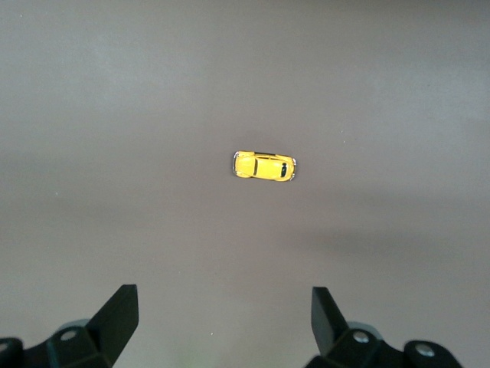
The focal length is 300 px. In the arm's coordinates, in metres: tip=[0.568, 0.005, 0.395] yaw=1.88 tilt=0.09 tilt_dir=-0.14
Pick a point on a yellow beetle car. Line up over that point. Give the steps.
Yellow beetle car: pixel (250, 164)
Spot straight below the gripper: (246, 177)
Offset right in the image ≈ 0.008 m
Offset up in the image ≈ 0.026 m
Image right, in the arm's axes = (cos(yaw), sin(yaw)) = (cos(1.88), sin(1.88)) = (-0.304, 0.953)
Image up, in the arm's axes = (-sin(yaw), cos(yaw)) = (-0.953, -0.304)
Move = offset right × image right + offset up × image up = 0.008 × (-0.304, 0.953) + 0.026 × (-0.953, -0.304) = (-0.027, 0.000) m
Goal = tip + move = (0.568, 0.005) + (-0.027, 0.000) = (0.541, 0.005) m
Distance to move = √((-0.027)² + 0.000²) = 0.027 m
Lined up before moving (within 0.02 m)? 0.027 ≥ 0.02, so no
